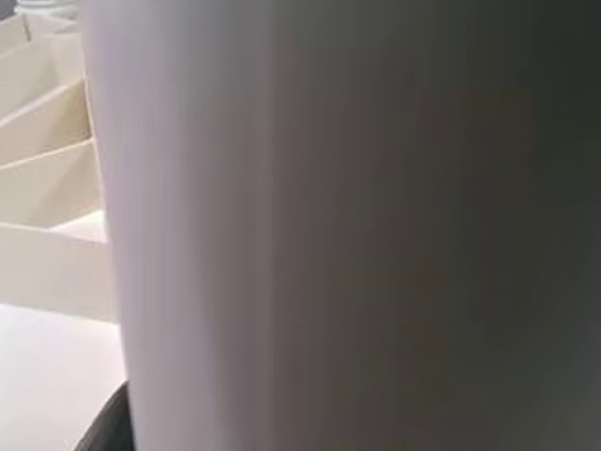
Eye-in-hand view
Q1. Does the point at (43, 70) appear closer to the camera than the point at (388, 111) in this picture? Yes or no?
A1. No

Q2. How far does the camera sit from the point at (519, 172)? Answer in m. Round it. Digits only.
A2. 0.04

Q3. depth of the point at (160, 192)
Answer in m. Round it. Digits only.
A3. 0.05

